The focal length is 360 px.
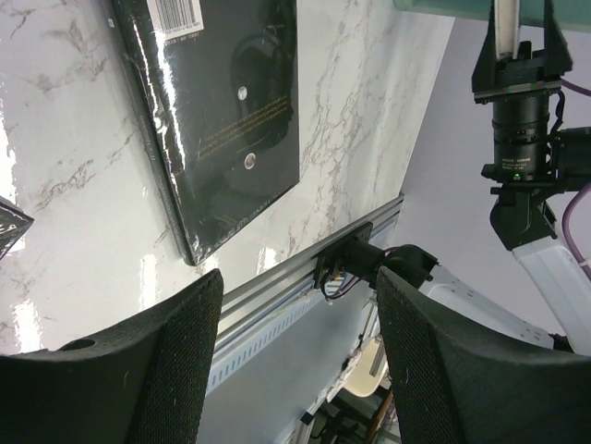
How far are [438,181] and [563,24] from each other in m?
0.472

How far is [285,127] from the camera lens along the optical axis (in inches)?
13.04

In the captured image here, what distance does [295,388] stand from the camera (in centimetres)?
73.6

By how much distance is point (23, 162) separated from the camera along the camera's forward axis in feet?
0.603

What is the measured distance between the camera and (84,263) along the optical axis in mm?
235

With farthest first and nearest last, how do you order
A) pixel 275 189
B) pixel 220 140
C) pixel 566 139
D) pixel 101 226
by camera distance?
1. pixel 566 139
2. pixel 275 189
3. pixel 220 140
4. pixel 101 226

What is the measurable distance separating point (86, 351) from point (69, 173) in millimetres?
176

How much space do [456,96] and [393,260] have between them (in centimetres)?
41.2

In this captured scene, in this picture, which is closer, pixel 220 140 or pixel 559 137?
pixel 220 140

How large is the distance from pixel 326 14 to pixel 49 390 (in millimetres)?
379

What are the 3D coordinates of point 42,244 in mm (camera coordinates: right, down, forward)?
(-150, 12, 208)

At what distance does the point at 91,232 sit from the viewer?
23.1 centimetres

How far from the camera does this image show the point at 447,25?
66.8cm

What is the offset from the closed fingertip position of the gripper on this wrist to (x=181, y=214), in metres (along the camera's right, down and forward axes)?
(-0.086, -0.026, 0.117)

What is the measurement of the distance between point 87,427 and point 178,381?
36 millimetres

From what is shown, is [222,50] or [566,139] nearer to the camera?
[222,50]

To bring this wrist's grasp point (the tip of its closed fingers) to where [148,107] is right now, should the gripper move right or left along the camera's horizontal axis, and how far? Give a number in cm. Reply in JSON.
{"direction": "left", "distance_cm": 8.9}

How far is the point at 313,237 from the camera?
529 millimetres

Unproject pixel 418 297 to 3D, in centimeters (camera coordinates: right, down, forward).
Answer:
(3.5, 2.2, 10.6)

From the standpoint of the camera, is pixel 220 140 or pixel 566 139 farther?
pixel 566 139

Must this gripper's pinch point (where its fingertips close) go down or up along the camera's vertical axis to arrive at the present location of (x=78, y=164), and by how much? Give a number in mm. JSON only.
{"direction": "up", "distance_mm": 53}

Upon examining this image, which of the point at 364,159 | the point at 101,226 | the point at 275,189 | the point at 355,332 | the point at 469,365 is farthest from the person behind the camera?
the point at 355,332

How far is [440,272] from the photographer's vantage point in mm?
572

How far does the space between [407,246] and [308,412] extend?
560 mm

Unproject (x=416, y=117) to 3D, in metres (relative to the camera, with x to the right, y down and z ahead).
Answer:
(0.235, -0.214, 0.731)

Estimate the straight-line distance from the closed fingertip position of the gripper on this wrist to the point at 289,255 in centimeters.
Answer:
33.9

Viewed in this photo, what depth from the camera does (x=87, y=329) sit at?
0.257 metres
